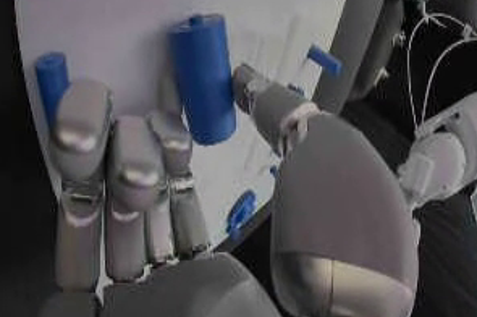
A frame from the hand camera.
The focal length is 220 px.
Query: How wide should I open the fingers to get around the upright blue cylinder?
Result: 32 millimetres.
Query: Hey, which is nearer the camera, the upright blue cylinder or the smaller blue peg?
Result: The smaller blue peg.
